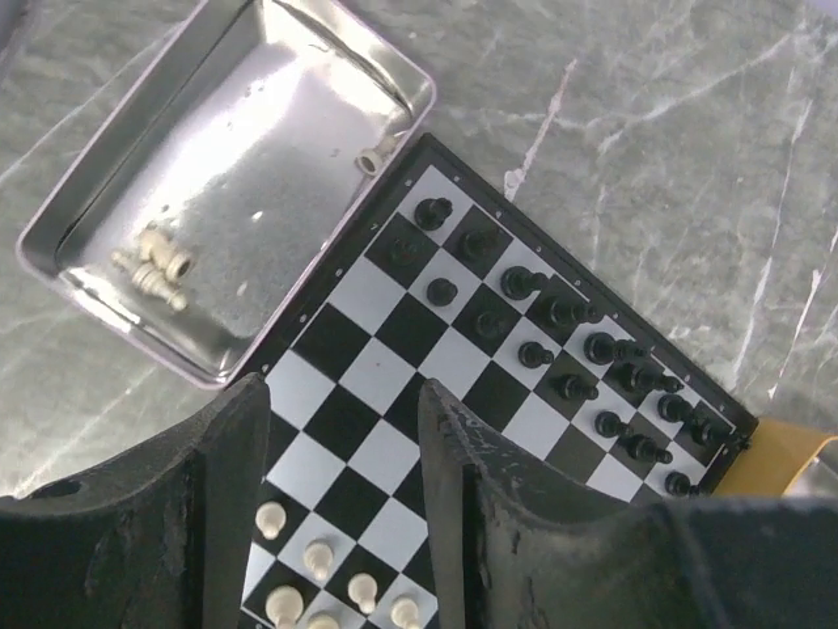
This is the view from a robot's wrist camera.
Query: Checking: how far is the shallow metal tin at (x=276, y=88) from my camera right now in metres?
Result: 0.315 m
Query: How far does the arm still need to advance before the fingertips are even with the board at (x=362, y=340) in metres?
Result: 0.106 m
Query: Quick one: lateral offset from the jaws to the shallow metal tin at (x=276, y=88) in metres?
Result: 0.046 m to the left
